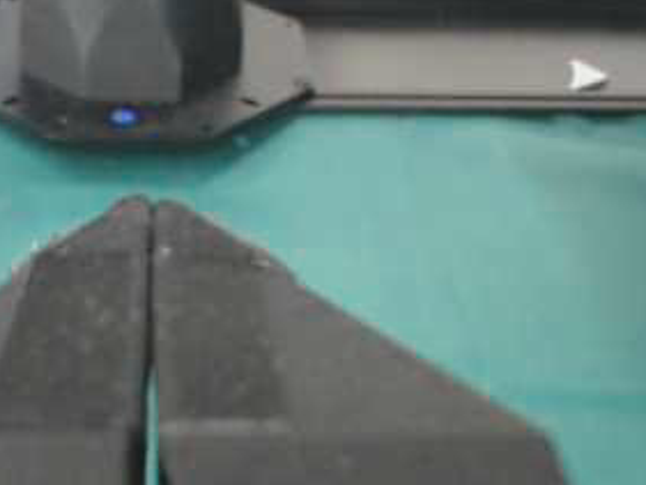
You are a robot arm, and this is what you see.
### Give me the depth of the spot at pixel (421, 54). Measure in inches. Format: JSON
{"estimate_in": 35.3}

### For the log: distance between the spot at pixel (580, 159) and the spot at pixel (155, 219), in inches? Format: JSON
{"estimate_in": 26.5}

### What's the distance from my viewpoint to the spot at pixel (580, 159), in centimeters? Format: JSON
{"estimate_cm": 80.0}

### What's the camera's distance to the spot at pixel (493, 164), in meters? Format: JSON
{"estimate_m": 0.790}

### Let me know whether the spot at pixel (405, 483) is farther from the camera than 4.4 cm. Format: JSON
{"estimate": true}

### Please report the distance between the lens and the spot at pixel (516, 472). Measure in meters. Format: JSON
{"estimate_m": 0.092}

